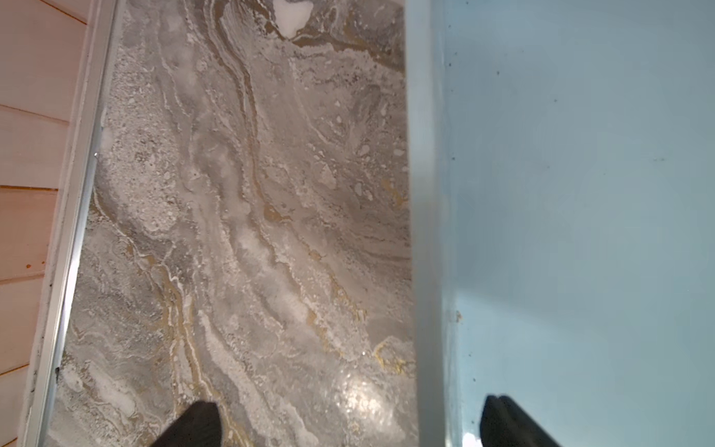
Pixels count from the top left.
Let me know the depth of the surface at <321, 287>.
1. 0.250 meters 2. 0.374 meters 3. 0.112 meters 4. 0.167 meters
4
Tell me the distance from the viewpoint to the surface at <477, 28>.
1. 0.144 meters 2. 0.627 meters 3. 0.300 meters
1
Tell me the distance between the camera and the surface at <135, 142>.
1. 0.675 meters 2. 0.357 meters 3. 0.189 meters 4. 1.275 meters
3
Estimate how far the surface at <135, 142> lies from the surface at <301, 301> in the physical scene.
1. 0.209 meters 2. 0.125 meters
2
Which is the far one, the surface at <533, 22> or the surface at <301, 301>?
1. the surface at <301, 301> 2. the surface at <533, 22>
1
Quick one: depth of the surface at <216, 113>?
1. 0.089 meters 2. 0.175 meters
2
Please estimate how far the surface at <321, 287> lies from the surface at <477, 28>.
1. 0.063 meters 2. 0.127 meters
2
